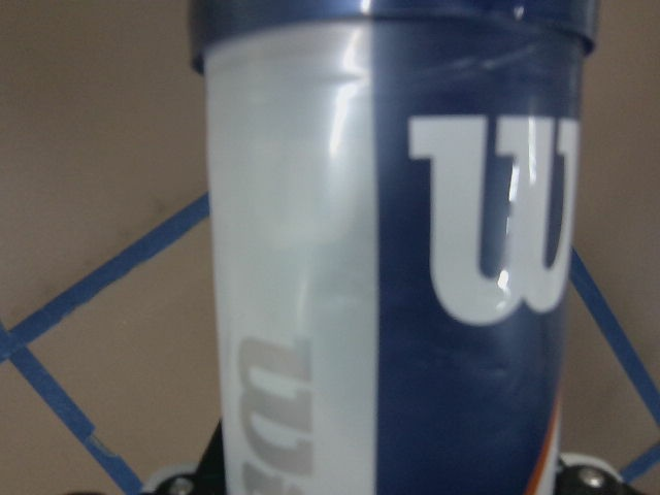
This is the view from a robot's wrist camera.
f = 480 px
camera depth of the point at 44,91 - 205 millimetres.
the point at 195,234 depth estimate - 219 millimetres.
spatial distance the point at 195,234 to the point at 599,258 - 200 millimetres.
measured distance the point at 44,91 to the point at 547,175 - 202 millimetres.
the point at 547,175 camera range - 141 millimetres.
